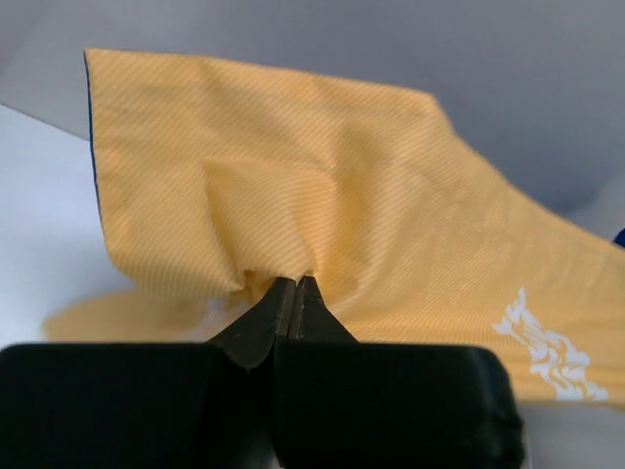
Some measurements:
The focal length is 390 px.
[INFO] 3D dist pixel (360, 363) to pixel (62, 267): 52 cm
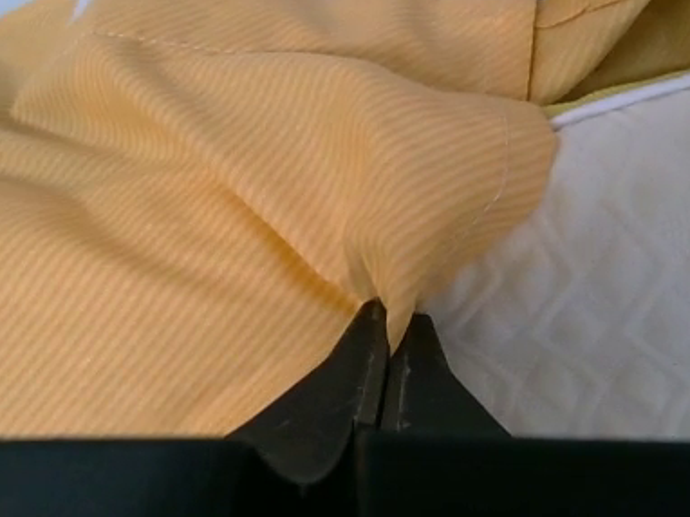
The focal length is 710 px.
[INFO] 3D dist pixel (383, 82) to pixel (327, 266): 4 cm
